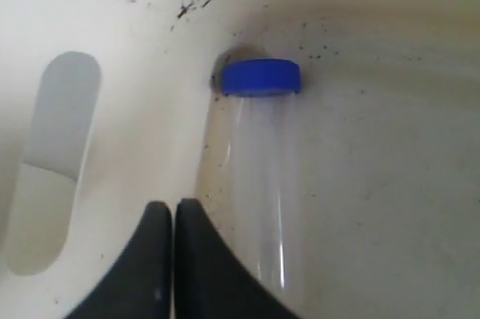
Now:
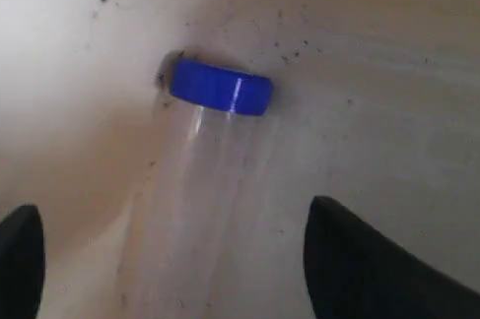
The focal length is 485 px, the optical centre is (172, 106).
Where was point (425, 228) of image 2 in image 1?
[425, 179]
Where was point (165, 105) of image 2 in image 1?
[216, 100]
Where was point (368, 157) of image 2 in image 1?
[379, 129]
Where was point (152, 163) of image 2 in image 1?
[206, 146]
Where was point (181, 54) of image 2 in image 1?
[228, 59]
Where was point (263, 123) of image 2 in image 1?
[295, 110]
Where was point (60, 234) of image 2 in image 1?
[144, 197]
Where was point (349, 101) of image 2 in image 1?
[362, 88]
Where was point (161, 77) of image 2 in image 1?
[213, 77]
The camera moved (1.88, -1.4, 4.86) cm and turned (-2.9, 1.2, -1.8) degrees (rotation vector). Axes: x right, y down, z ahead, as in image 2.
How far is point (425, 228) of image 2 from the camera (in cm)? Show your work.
Match in image 1: (425, 179)
Lens distortion: small
With the camera's turn undone = (425, 179) rotated by (2.9, -1.2, 1.8) degrees = (409, 161)
Shift in y = 161 - 228 = -67 px
Pixels from centre = 161 - 106 = 55 px
Depth = (focal length * move down - pixels from centre * move ahead) / shift = (485 * (-1.4) - 55 * 4.86) / (-67) = (-679 - 267.3) / (-67) = -946.3 / (-67) = 14.1 cm
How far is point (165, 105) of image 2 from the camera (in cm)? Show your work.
Match in image 1: (216, 100)
Lens distortion: small
With the camera's turn undone = (216, 100) rotated by (2.9, -1.2, 1.8) degrees = (206, 77)
Shift in x = 206 - 165 = 41 px
Pixels from centre = 206 - 172 = 34 px
Depth = (focal length * move right - pixels from centre * move ahead) / shift = (485 * 1.88 - 34 * 4.86) / 41 = (911.8 - 165.24) / 41 = 746.56 / 41 = 18.2 cm
